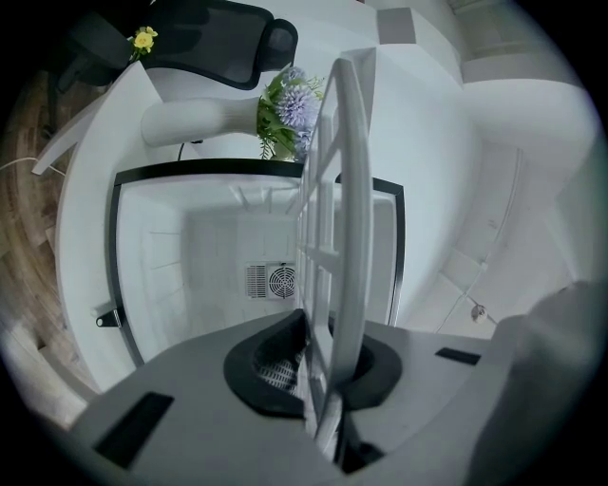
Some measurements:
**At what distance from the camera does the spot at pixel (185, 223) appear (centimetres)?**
28.0 cm

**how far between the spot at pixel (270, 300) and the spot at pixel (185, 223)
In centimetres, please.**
28.4 cm

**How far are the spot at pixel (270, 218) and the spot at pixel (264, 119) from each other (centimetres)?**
21.9 cm

